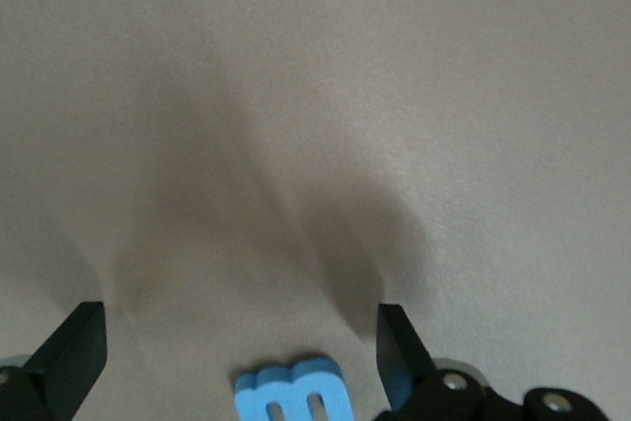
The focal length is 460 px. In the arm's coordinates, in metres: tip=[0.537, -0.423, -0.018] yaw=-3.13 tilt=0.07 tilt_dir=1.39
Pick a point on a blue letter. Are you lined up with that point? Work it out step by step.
Blue letter: at (286, 388)
Going straight down, the gripper lands at: (241, 330)
Offset right in the image ≈ 0.016 m
Offset up in the image ≈ -0.009 m
Image right, in the arm's axes = (cos(yaw), sin(yaw)) = (cos(-3.13), sin(-3.13)) = (-1.000, -0.012)
Image up, in the arm's axes = (-sin(yaw), cos(yaw)) = (0.012, -1.000)
Move = offset right * image right + offset up * image up = 0.016 * (-1.000, -0.012) + (-0.009) * (0.012, -1.000) = (-0.016, 0.009) m
Goal = tip + move = (0.537, -0.423) + (-0.016, 0.009) = (0.521, -0.414) m
Distance to move = sqrt((-0.016)^2 + 0.009^2) = 0.018 m
Lined up (within 0.02 m)? 0.018 < 0.02, so yes
